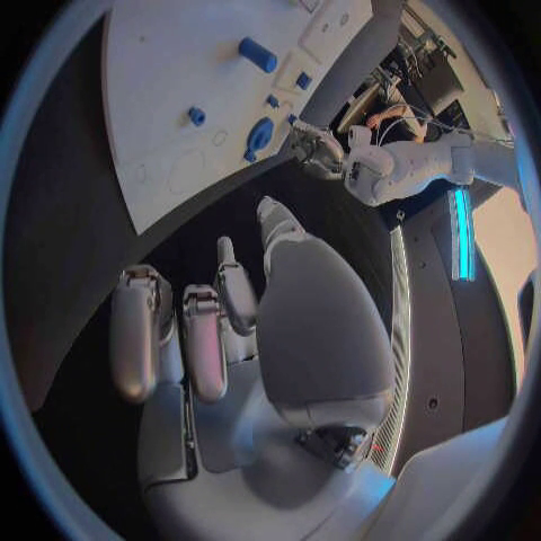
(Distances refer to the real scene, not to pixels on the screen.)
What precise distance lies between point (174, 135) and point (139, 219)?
100 mm

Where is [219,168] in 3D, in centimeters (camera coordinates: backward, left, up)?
(-23.8, 8.3, 14.4)

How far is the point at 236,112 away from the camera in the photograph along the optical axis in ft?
0.531

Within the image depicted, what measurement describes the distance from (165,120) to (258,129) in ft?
0.568

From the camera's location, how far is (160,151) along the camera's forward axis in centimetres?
11.7

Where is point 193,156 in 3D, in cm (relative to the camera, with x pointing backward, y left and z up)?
(-16.6, 9.7, 12.2)

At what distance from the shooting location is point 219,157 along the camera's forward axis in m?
0.214

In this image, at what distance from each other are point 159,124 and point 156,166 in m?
0.047

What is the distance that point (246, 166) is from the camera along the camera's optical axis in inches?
12.24

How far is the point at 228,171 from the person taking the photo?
0.270 metres

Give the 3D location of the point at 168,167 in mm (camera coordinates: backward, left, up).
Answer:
(-144, 117, 99)

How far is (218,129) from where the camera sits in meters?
0.163

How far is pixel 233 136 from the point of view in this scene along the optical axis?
20.2 cm

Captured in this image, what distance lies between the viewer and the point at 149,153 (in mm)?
106

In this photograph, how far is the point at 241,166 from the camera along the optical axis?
298mm

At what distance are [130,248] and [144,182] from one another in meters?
0.106

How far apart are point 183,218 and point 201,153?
134 mm
